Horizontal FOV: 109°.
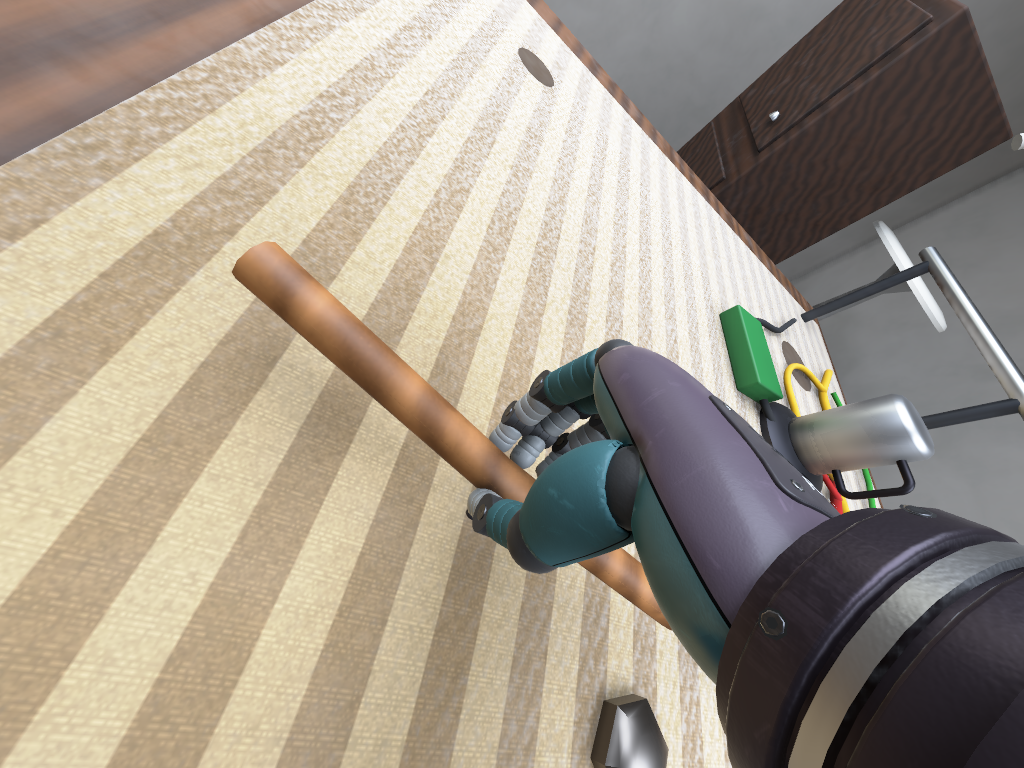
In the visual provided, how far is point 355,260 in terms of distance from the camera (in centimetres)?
25.8

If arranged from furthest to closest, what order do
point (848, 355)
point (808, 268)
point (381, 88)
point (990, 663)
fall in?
point (808, 268) → point (848, 355) → point (381, 88) → point (990, 663)

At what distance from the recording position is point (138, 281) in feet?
0.600

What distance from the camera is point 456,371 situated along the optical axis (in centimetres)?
27.4

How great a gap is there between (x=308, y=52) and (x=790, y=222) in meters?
1.475

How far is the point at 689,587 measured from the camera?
0.069 meters

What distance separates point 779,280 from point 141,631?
132.5cm

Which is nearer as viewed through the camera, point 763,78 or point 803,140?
point 803,140

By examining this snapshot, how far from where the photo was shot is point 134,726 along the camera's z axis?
5.32 inches

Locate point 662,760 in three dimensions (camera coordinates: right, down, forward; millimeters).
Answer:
(95, 237, 232)

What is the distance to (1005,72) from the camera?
5.489ft

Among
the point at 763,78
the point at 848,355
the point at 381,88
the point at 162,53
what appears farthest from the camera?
the point at 848,355

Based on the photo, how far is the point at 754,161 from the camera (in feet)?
3.716

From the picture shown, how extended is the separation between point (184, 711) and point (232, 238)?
0.227 meters

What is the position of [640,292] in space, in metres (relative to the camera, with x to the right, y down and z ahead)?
(0.172, -0.122, 0.492)

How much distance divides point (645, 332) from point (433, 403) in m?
0.364

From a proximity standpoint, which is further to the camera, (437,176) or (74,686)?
(437,176)

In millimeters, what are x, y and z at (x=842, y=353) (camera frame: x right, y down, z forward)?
(1988, -183, 2218)

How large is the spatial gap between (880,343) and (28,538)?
299.6 cm

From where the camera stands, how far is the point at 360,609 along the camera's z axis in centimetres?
18.8

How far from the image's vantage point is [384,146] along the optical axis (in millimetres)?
314

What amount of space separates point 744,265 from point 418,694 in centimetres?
96.8

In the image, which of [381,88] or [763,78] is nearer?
[381,88]
